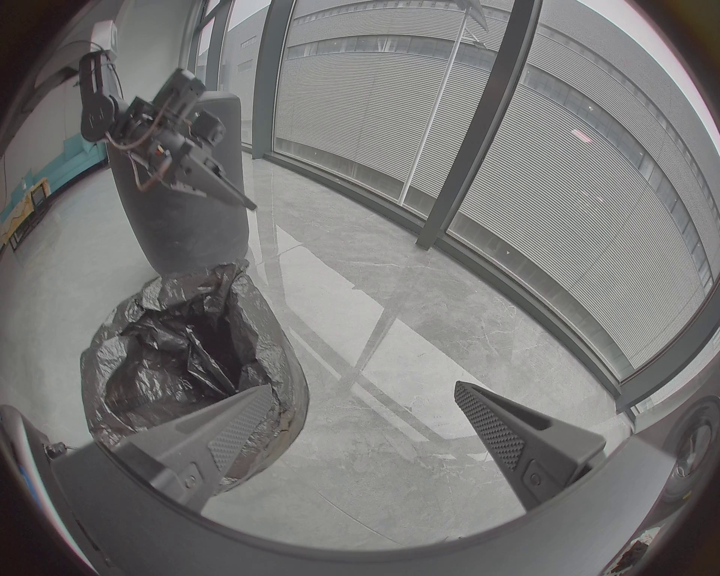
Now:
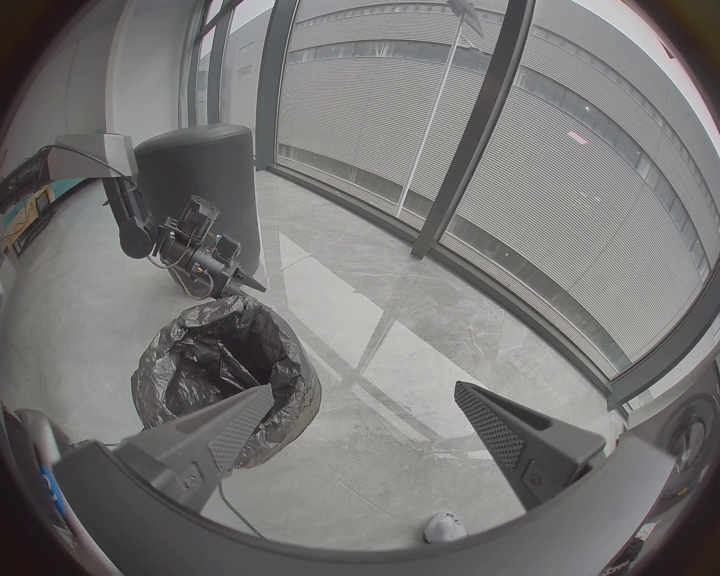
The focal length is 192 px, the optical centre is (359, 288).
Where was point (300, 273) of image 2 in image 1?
[293, 261]
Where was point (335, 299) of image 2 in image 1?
[332, 291]
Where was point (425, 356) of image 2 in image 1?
[435, 358]
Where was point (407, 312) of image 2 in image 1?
[413, 307]
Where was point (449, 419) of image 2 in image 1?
[462, 431]
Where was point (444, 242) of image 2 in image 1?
[451, 233]
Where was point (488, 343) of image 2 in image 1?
[501, 343]
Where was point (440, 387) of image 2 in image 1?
[452, 393]
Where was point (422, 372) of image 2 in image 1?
[432, 376]
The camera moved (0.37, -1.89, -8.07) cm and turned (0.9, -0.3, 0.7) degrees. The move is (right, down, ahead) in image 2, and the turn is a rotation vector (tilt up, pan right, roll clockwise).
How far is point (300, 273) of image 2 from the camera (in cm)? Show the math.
In image 1: (293, 261)
Lens distortion: small
Corrected for the turn = (293, 261) rotated by (-0.9, 0.3, -0.7) degrees = (294, 265)
Shift in y = 265 − 273 = -8 px, too small to triangulate
Depth ≈ 67.2 cm
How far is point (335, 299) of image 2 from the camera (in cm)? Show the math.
In image 1: (332, 291)
Lens distortion: small
Corrected for the turn = (332, 291) rotated by (-0.9, 0.3, -0.7) degrees = (333, 294)
Shift in y = 294 − 299 = -5 px, too small to triangulate
Depth ≈ 62.3 cm
